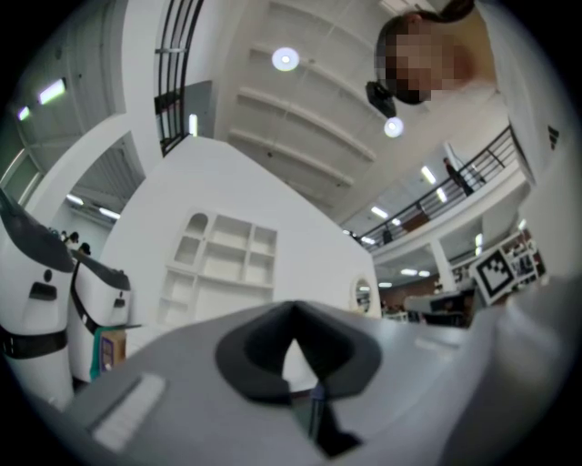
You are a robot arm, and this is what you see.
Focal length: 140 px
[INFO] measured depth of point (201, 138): 2.028 m
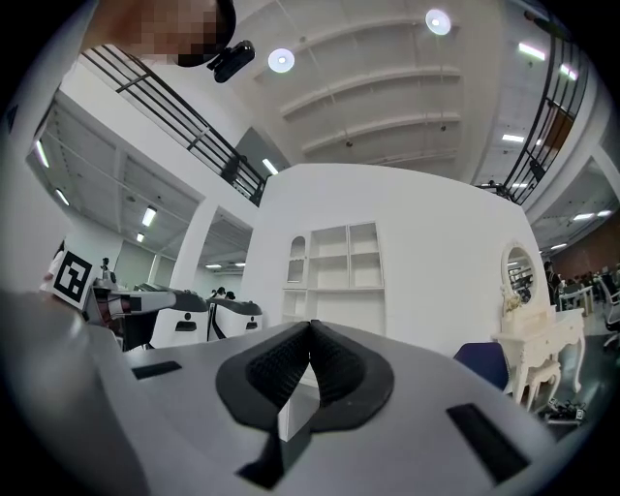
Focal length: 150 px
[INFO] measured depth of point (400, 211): 1.436 m
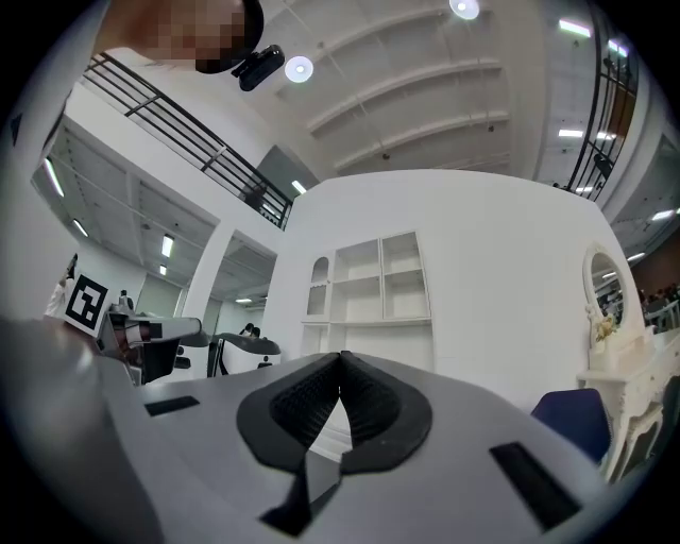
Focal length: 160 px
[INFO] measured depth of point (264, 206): 2.500 m
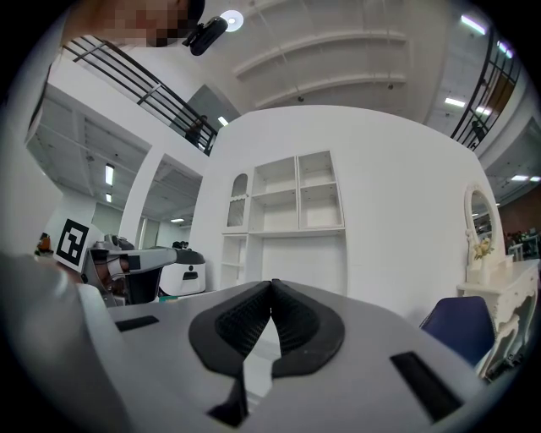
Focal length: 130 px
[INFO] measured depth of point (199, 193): 1.905 m
